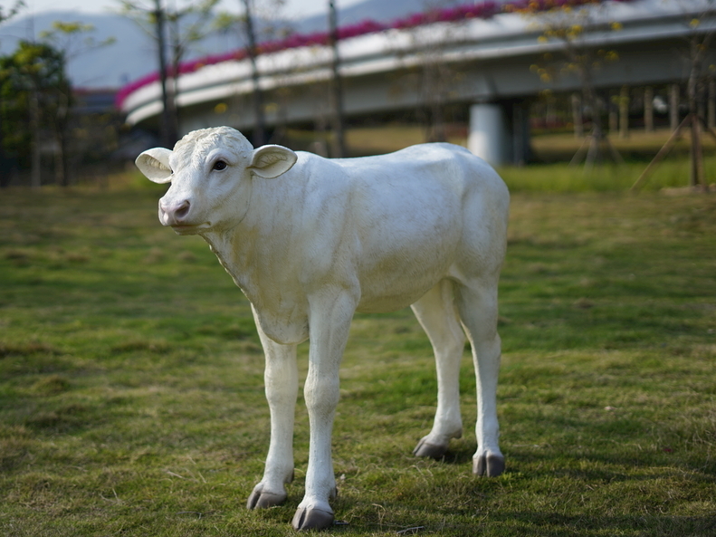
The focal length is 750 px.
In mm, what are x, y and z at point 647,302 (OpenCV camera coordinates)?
(3325, 396, 8782)

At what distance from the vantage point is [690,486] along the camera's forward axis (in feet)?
14.2

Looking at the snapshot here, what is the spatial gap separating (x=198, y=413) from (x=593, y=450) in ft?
9.59

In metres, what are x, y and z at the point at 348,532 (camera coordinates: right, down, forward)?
(-0.05, 1.38, 3.91)

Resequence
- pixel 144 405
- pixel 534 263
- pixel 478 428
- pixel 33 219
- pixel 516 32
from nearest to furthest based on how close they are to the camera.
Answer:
pixel 478 428, pixel 144 405, pixel 534 263, pixel 33 219, pixel 516 32

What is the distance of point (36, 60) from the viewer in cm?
2955

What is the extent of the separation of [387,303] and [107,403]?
2.82 m

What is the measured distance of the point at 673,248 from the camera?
11.4m

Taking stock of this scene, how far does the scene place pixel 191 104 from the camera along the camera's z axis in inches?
1303

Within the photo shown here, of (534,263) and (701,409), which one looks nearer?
(701,409)

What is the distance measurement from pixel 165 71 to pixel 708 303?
18164 millimetres

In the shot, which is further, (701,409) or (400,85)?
(400,85)

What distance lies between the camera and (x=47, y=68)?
30263 mm

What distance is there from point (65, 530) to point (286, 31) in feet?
82.8

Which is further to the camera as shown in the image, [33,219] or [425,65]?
[425,65]

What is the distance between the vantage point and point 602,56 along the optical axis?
67.9 feet

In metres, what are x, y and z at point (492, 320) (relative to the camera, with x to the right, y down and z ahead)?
(0.85, 0.33, 4.80)

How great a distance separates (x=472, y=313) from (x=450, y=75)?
18.3 m

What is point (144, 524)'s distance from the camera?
402cm

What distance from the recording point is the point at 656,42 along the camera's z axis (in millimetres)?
19836

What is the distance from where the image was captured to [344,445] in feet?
17.0

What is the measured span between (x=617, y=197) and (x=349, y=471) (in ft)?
43.6

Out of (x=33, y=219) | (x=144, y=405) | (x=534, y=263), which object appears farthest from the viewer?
(x=33, y=219)
